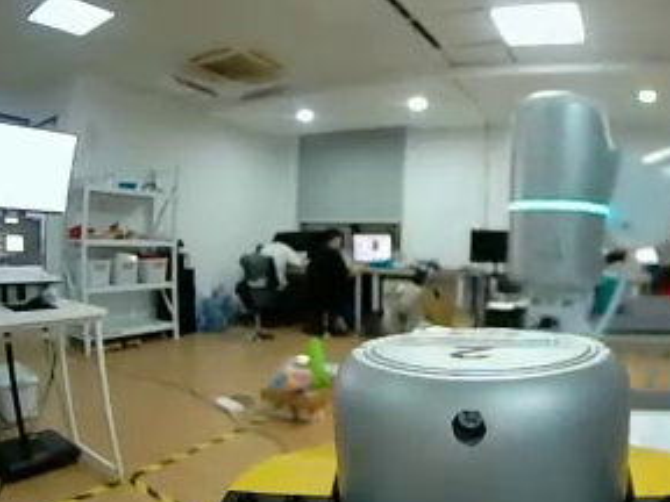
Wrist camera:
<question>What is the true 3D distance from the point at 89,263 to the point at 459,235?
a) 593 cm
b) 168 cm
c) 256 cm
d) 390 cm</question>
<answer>d)</answer>
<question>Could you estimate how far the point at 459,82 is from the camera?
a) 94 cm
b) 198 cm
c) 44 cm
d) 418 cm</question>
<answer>d)</answer>
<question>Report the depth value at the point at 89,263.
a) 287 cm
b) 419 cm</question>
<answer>b)</answer>
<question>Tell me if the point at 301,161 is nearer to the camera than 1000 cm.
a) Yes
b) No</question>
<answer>a)</answer>
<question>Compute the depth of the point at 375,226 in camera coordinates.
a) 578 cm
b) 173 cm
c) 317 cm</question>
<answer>a)</answer>
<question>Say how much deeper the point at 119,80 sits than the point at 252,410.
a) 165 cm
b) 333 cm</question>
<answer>a)</answer>
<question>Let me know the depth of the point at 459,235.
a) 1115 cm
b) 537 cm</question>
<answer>b)</answer>
